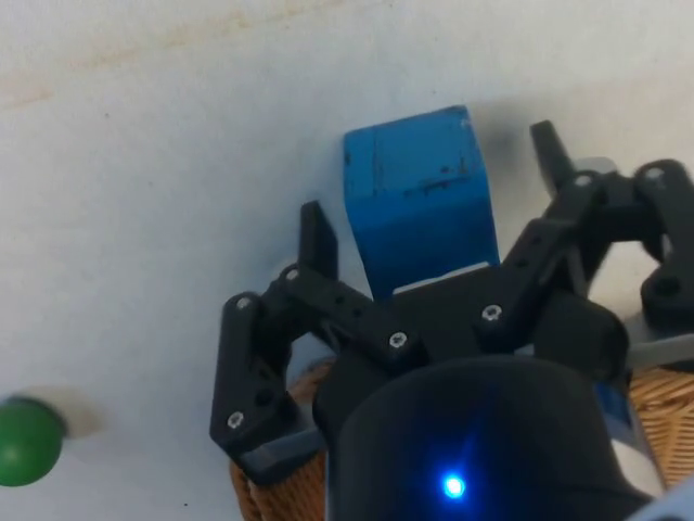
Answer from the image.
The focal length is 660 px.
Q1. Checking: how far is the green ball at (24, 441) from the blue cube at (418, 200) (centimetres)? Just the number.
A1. 24.4

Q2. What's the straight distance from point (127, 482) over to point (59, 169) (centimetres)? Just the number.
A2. 21.8

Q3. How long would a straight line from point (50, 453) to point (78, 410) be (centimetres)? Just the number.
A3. 2.7

